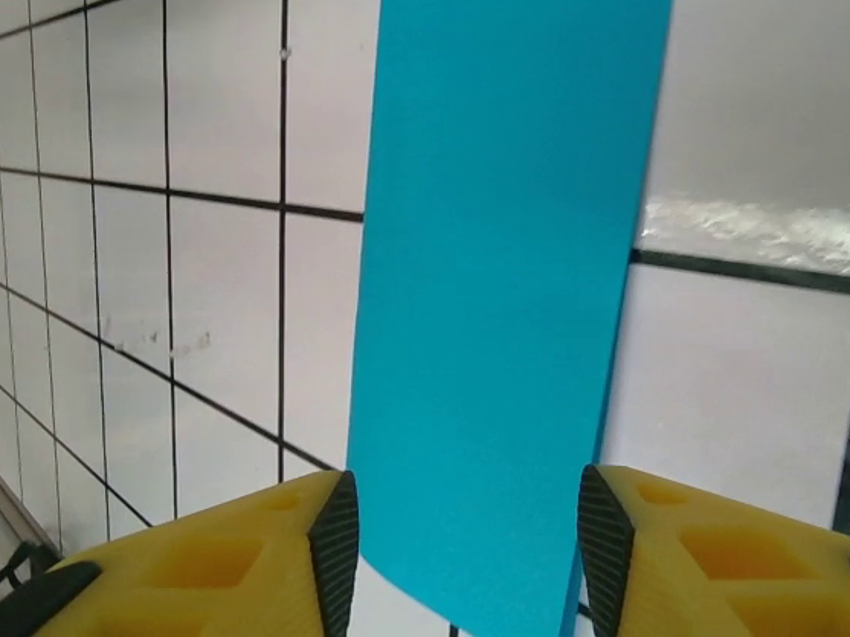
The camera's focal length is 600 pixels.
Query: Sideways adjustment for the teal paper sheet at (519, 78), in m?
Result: 0.015 metres right to line up with the teal paper sheet at (519, 78).
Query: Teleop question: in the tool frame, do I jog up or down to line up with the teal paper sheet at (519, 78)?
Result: In the gripper's own frame, the vertical direction toward the teal paper sheet at (519, 78) is up.
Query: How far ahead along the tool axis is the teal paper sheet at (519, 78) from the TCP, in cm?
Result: Still 10.3 centimetres.
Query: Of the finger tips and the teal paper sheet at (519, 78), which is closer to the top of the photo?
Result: The teal paper sheet at (519, 78) is closer to the top edge than the finger tips.
